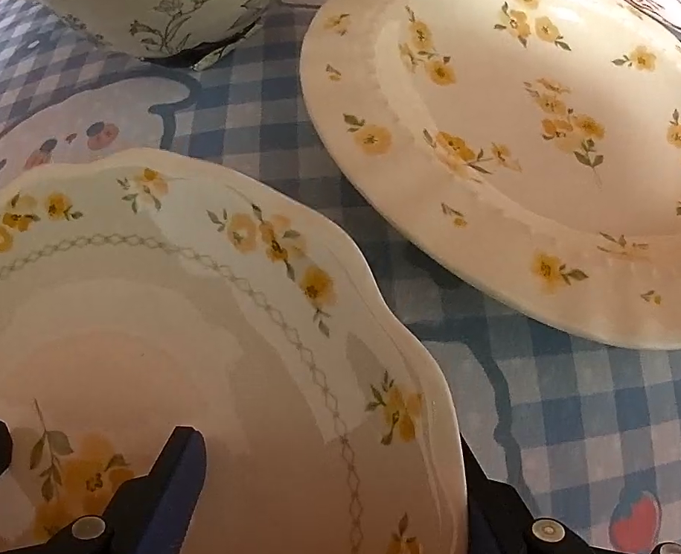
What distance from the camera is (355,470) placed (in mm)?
102

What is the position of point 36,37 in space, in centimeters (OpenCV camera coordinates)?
(-19.8, -16.8, 22.7)

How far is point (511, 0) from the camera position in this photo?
0.604ft

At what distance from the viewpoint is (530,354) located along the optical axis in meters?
0.14

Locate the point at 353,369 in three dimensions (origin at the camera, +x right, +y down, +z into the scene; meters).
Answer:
(0.003, 0.022, 0.107)

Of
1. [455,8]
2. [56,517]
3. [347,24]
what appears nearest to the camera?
[56,517]

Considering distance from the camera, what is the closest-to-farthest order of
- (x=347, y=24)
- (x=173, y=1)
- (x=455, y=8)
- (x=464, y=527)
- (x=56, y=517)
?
(x=464, y=527) < (x=56, y=517) < (x=173, y=1) < (x=347, y=24) < (x=455, y=8)

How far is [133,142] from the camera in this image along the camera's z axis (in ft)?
0.58

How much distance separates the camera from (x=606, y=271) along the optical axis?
0.11 meters

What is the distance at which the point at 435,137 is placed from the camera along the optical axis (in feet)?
0.50

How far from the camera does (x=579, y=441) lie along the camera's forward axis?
12.5cm

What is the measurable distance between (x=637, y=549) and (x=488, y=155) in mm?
148

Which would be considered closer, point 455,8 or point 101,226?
point 101,226

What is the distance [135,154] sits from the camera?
5.06 inches

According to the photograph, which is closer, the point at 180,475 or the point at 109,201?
the point at 180,475

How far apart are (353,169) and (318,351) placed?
0.05m

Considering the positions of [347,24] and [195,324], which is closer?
[195,324]

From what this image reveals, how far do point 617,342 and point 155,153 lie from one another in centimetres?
14.1

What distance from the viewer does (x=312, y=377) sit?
0.11 metres

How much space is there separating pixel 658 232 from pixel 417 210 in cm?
9.9

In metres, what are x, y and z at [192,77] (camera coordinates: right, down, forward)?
(-0.067, -0.095, 0.192)

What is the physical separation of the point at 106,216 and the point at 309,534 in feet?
0.36

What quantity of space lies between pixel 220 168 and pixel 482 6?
15.4 centimetres
